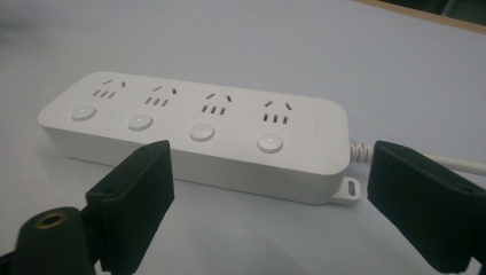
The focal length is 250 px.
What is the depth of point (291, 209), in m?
0.153
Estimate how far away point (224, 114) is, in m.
0.166
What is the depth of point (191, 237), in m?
0.140
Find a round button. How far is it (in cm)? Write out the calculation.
Position in the image: (271, 142)
Edge pixels: (258, 143), (282, 143)
Span in pixels = 282 - 258 = 24 px
Physical span ~ 1.4 cm
Depth = focal length * physical span / span in pixels = 250 * 1.4 / 24 = 14.6 cm
